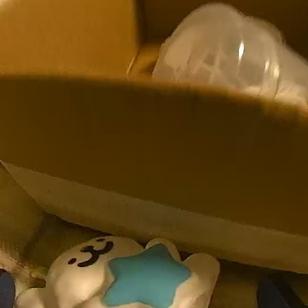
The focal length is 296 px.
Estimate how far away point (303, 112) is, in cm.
4.3
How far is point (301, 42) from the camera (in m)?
0.18
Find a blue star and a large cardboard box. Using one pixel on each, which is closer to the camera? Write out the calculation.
Blue star: at (127, 298), depth ≈ 8.4 cm
Large cardboard box: at (185, 163), depth ≈ 6.4 cm
Comparison: 6.4 < 8.4
Closer: large cardboard box
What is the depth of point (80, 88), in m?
0.06
